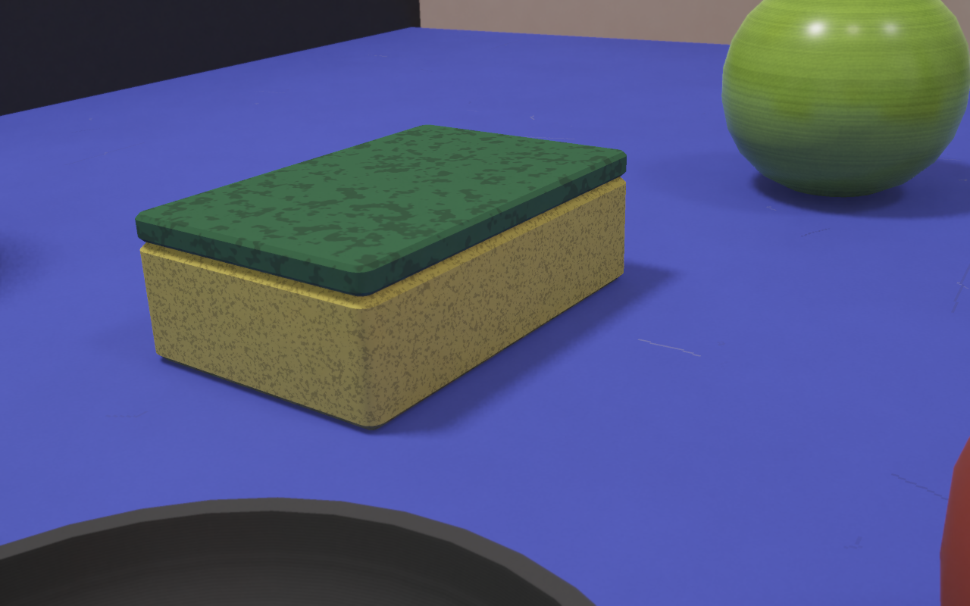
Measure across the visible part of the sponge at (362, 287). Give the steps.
Actual span ≈ 11.7 cm
Edges: (156, 351), (624, 207)
Span in pixels = √((624 - 156)² + (351 - 207)²) = 490 px
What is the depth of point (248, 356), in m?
0.212
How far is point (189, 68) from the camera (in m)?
0.588
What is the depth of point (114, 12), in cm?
53.9
